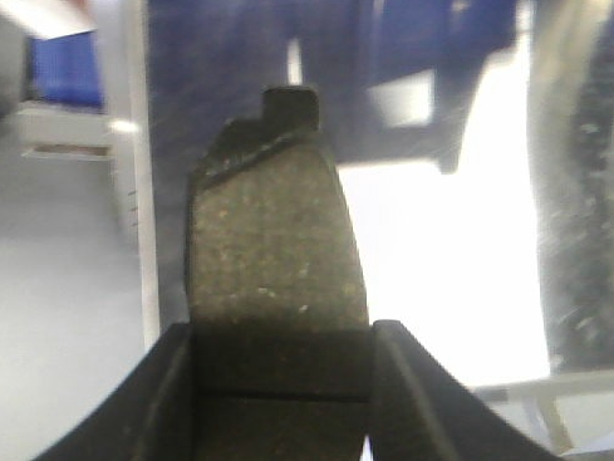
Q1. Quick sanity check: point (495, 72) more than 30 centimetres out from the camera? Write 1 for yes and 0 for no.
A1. 1

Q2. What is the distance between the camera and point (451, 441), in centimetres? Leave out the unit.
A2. 7.9

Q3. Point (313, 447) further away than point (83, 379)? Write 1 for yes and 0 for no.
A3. 0

